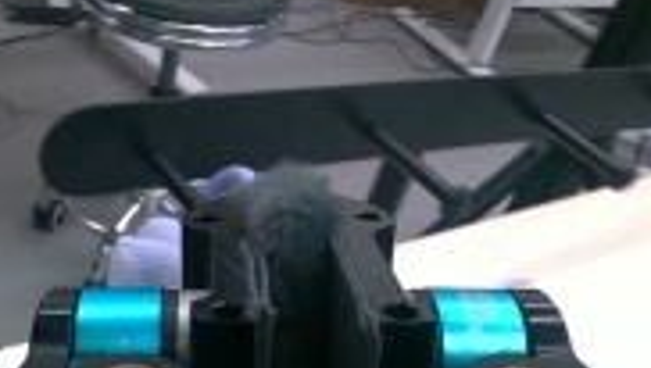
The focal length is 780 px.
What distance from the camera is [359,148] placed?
22.4 centimetres

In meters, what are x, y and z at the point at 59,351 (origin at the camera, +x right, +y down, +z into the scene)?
(-0.030, 0.019, 0.083)

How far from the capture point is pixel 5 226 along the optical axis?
134.2 cm

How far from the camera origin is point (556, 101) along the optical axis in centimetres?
26.0

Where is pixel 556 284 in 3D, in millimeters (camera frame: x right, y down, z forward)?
(144, 65, 514)

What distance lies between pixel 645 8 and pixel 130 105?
134.5cm

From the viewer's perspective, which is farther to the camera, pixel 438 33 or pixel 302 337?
pixel 438 33

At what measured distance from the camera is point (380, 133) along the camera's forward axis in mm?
222

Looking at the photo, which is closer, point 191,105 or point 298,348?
point 298,348

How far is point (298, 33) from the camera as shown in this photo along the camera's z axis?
239.5cm

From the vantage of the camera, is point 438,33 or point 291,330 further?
point 438,33

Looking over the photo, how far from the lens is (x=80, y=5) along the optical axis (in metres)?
1.05

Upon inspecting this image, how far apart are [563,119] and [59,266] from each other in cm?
117.8

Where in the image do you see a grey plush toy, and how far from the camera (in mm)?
(277, 230), 110 mm

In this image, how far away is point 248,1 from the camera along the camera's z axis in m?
1.09

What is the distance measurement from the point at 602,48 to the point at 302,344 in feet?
4.73

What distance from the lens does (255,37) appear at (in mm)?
1086

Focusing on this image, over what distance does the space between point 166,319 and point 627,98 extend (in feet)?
0.75
